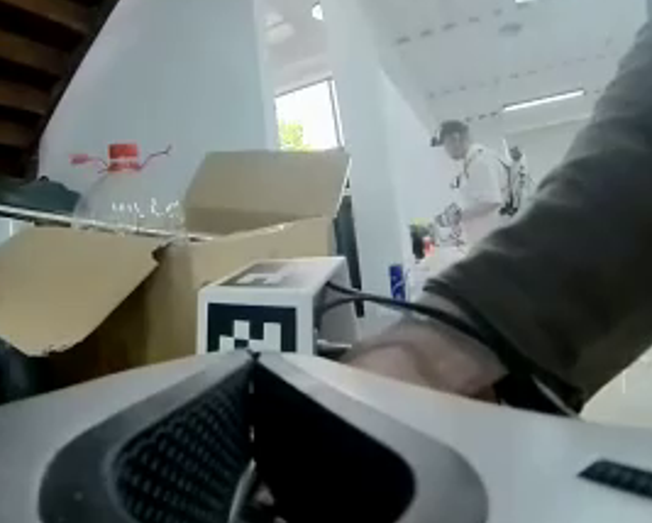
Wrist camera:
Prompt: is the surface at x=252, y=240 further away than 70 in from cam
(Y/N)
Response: N

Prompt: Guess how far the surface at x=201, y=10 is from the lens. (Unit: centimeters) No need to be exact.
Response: 130 cm

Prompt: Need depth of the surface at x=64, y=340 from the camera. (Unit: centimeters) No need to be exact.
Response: 37 cm

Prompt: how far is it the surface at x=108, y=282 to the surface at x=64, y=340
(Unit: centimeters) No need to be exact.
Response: 11 cm

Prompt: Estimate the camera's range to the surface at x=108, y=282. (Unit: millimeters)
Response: 465 mm

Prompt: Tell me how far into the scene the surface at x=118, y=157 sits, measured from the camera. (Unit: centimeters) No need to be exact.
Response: 67 cm

